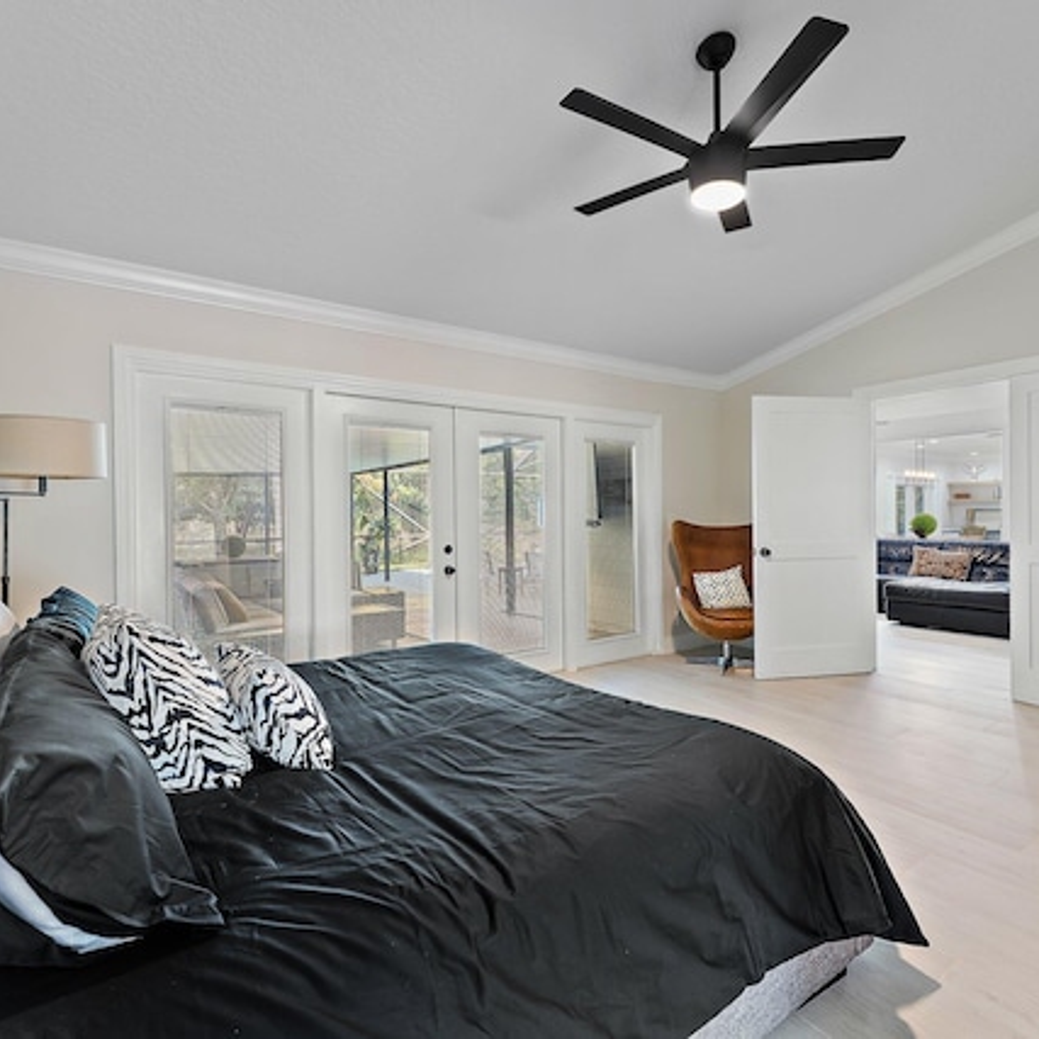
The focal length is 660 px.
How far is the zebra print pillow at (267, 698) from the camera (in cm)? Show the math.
Endpoints: (218, 643), (331, 769)
True span ≈ 41.6 cm
Span in the image = sqrt((331 - 218)^2 + (769 - 643)^2) = 169 px
Depth = focal length * true span / span in the image = 660 * 41.6 / 169 = 162.5 cm
